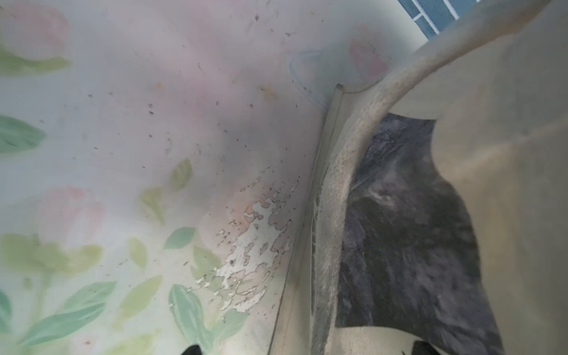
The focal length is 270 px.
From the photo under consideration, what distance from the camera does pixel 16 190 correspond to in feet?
0.669

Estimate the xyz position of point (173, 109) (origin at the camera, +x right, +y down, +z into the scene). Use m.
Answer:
(-0.102, -0.057, 0.267)

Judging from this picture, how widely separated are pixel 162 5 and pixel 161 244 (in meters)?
0.214

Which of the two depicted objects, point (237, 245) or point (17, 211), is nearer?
point (17, 211)

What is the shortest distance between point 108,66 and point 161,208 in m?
0.120

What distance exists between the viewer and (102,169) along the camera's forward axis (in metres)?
0.230

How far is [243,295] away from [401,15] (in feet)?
1.743

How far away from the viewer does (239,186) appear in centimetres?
28.2

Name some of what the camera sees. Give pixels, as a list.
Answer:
- strap (331, 209)

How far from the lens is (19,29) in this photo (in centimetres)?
22.6

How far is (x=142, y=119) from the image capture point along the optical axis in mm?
252

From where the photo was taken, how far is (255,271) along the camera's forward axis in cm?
27.1

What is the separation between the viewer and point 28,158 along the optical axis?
211 millimetres

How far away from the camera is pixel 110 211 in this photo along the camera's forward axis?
0.741 feet

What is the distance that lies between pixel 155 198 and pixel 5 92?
11.6 cm

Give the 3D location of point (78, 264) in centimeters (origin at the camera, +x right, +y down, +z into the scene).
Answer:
(-15.3, 6.2, 20.9)

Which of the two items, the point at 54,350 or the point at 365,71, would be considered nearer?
the point at 54,350
